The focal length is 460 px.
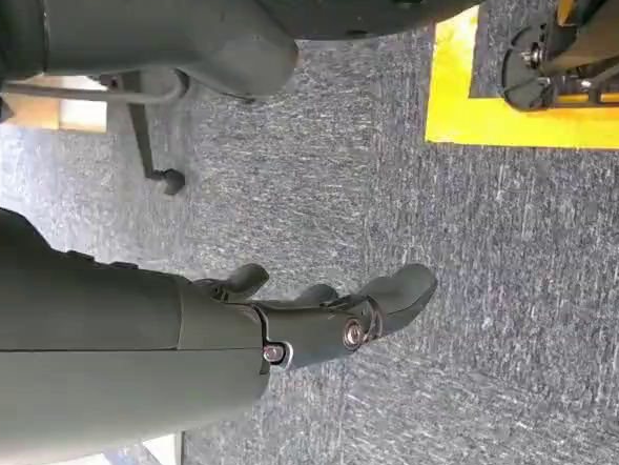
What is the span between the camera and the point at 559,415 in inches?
27.27

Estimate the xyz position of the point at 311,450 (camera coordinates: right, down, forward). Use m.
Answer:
(0.005, 0.501, 1.032)

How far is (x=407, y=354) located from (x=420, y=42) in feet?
1.87

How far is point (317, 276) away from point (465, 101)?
45.7 cm

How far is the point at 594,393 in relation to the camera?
66.1cm

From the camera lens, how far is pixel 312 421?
1023 mm

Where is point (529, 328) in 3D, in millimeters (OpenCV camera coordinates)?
(348, 153, 714)

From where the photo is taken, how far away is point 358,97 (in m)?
0.90

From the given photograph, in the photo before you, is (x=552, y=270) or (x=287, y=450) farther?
(x=287, y=450)

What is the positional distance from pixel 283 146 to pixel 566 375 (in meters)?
0.70

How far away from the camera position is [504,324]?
73.9 cm

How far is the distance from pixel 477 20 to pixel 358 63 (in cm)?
23.5

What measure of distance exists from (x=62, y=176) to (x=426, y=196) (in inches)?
61.84

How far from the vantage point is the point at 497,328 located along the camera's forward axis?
0.75m

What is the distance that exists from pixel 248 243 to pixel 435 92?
56.6 centimetres

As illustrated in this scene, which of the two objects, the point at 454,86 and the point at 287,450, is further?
the point at 287,450

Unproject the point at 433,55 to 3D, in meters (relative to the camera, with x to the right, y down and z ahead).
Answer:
(0.216, -0.309, 0.793)

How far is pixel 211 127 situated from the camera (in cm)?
119.3

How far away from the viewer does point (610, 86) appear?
24.12 inches

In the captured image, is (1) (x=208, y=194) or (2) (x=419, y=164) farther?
(1) (x=208, y=194)

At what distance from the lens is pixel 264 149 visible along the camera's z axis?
42.19 inches
